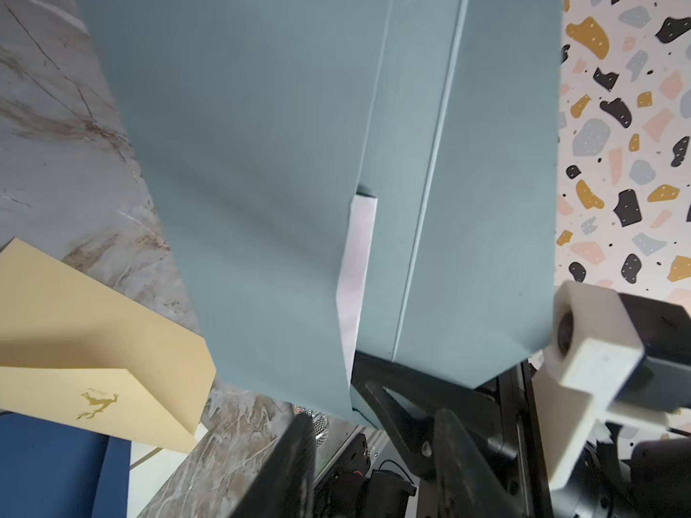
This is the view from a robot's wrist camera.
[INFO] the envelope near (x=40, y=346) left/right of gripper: left
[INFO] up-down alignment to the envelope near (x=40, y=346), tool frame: 0.11 metres down
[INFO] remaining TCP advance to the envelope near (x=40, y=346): 0.15 metres
